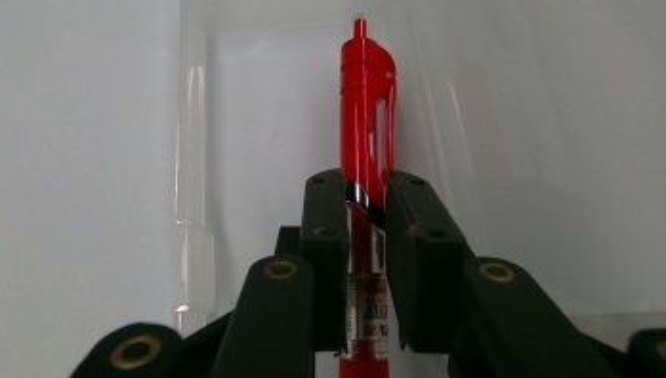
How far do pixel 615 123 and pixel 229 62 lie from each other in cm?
13.3

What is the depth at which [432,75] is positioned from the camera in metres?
0.14

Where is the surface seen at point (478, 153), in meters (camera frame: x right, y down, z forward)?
(0.047, -0.012, 0.136)

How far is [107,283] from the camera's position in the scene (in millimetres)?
123

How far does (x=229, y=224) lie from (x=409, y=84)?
76mm

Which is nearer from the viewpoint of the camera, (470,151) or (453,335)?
(453,335)

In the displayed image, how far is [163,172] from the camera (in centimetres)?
13.3

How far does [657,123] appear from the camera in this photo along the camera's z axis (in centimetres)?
14.0

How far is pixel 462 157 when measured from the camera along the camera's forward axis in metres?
0.14

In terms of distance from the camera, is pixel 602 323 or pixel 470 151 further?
pixel 470 151

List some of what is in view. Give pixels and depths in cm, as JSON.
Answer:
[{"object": "pen", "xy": [367, 117], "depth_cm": 9.4}]

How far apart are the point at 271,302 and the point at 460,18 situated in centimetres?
13.4

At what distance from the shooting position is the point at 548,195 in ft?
0.43

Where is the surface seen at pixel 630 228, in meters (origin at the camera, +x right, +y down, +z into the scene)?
(0.091, 0.012, 0.130)

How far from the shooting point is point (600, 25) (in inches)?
5.95

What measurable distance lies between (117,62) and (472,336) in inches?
5.67

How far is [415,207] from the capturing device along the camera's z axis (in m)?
0.08

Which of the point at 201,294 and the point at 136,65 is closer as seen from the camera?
the point at 201,294
